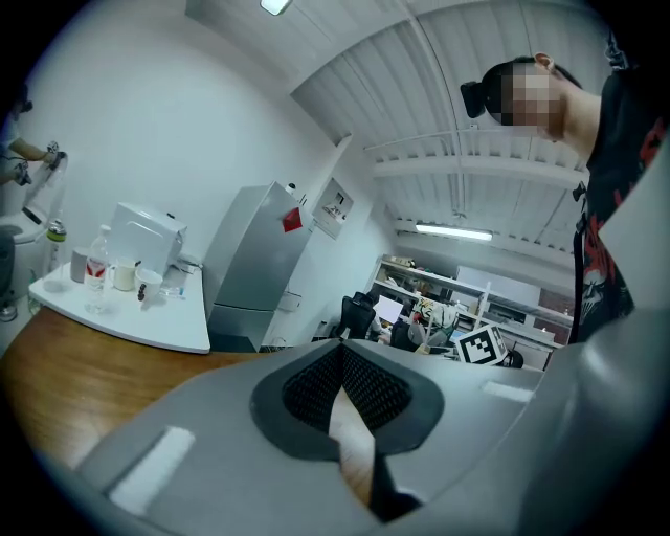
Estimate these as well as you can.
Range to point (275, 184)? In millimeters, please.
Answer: I'd say 926 mm.
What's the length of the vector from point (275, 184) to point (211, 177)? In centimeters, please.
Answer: Close to 72.4 cm.
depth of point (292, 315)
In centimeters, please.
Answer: About 186.0 cm from the camera.
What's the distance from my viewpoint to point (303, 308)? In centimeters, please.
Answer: I'd estimate 195.7 cm.
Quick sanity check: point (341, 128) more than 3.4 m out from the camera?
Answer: no
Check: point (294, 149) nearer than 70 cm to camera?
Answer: no
